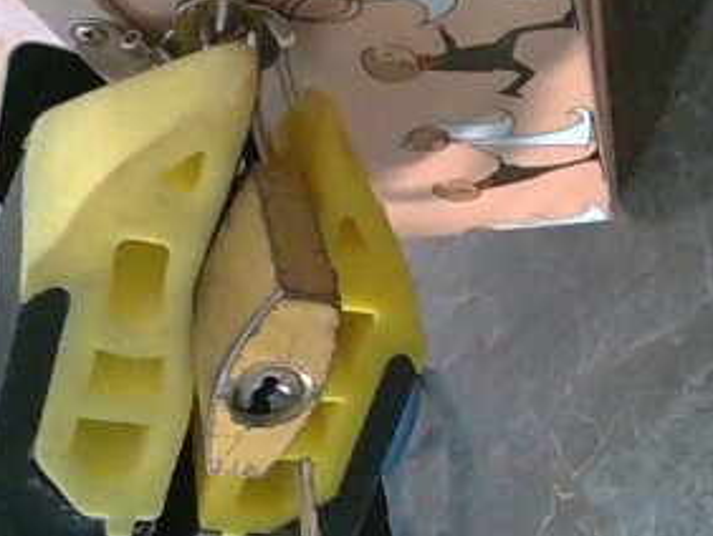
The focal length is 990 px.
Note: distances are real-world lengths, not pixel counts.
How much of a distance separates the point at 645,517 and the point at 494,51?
0.12m

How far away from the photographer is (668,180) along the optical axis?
234 mm

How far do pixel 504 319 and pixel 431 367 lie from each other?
69 millimetres

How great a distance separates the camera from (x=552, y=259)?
29.0 centimetres

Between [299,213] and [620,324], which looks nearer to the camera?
[299,213]

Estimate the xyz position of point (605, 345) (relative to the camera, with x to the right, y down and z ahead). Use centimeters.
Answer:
(6.5, 2.0, 25.6)

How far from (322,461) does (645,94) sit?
0.15 meters

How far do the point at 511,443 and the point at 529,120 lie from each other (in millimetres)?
143

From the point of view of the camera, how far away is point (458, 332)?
1.174 ft

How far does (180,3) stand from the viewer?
0.15m

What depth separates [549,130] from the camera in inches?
7.64

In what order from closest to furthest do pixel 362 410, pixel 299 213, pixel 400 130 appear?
pixel 299 213 → pixel 362 410 → pixel 400 130

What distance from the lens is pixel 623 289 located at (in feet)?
0.82

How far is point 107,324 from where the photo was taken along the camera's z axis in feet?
0.40

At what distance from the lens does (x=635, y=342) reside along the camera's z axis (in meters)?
0.24

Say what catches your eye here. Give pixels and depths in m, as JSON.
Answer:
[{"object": "small brass padlock", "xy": [271, 350], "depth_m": 0.111}]

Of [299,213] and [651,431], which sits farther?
[651,431]

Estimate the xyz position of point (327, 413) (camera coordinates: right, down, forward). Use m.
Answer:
(-0.004, 0.020, 0.139)
